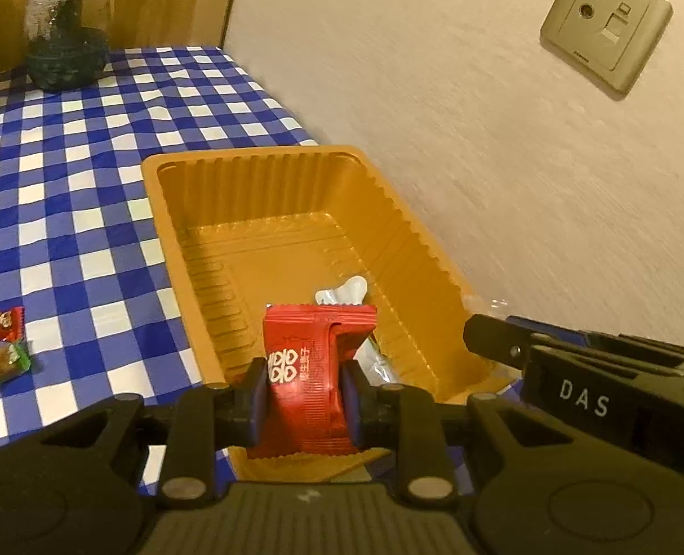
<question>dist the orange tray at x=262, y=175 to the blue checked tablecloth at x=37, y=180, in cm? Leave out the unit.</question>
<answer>23.9</answer>
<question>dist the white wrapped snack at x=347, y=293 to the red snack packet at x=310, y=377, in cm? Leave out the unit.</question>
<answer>20.0</answer>
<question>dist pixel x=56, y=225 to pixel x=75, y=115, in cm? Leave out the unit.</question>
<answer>20.4</answer>
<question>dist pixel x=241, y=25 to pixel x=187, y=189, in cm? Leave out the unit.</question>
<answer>44.0</answer>
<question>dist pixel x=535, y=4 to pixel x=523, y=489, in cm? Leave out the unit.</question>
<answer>35.3</answer>
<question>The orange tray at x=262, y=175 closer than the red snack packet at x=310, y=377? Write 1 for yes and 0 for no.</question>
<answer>0</answer>
